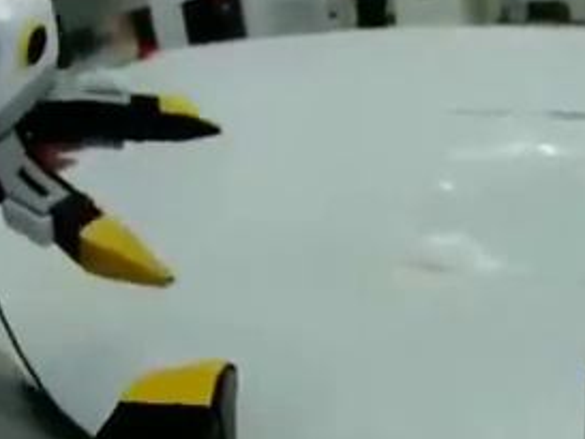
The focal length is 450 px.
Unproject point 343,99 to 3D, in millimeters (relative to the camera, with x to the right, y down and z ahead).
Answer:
(82, -197, 727)

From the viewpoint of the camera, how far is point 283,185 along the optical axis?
0.522m

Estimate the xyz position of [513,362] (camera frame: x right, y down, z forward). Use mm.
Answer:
(134, 97, 257)

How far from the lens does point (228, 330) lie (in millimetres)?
346

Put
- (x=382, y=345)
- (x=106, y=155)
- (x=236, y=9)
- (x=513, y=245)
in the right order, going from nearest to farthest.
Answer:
(x=382, y=345)
(x=513, y=245)
(x=106, y=155)
(x=236, y=9)

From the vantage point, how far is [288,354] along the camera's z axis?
31.5 cm

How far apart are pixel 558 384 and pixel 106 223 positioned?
0.882 ft

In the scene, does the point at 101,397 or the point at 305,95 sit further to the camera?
the point at 305,95

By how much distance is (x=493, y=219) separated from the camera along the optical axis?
1.251ft

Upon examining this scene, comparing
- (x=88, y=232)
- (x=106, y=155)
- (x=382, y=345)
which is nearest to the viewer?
(x=88, y=232)

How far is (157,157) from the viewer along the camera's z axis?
68.2cm

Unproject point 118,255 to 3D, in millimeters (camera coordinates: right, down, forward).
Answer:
(-84, 19, 207)

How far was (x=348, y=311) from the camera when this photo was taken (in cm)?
33.7

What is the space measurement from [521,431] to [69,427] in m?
0.305

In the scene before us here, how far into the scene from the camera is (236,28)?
2.386 metres

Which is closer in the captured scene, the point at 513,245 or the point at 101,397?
the point at 101,397

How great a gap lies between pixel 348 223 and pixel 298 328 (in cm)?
13.4

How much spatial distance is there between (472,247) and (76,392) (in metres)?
0.349

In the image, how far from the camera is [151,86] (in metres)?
1.107

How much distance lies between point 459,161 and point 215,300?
0.304 metres

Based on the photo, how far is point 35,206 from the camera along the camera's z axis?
0.206 metres

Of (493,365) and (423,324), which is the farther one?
(423,324)

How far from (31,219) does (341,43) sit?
1.031 m
